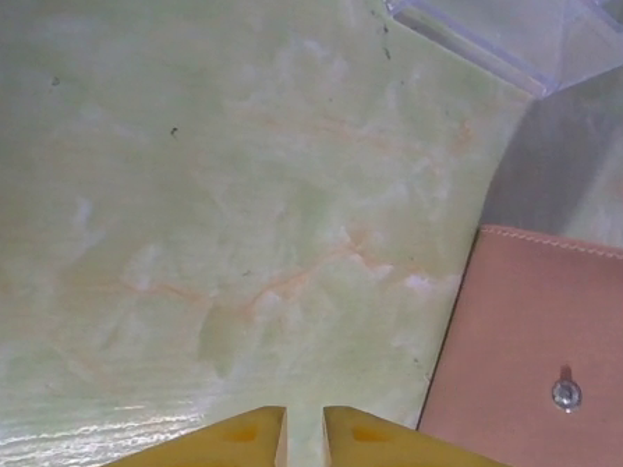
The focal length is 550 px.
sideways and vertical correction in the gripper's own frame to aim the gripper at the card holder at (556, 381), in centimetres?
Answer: 8.3 centimetres to the right, then 5.9 centimetres down
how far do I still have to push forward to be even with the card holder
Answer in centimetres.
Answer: Approximately 6.5 centimetres
